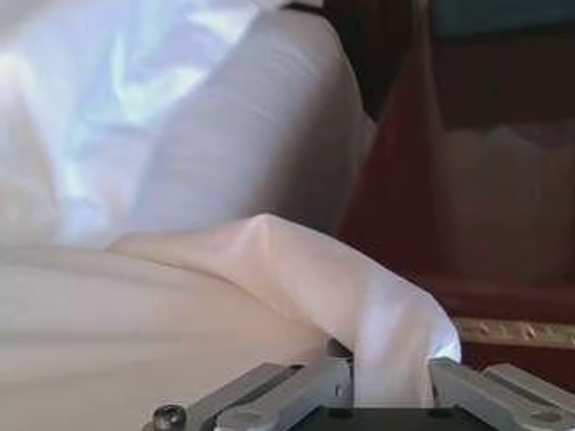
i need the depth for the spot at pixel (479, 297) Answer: 39.8 cm
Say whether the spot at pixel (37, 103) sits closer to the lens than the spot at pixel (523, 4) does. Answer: yes
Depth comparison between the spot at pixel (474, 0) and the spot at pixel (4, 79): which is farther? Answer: the spot at pixel (474, 0)
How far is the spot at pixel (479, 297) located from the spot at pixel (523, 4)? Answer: 33.7 cm
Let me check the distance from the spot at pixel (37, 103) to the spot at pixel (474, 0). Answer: 39.1 cm
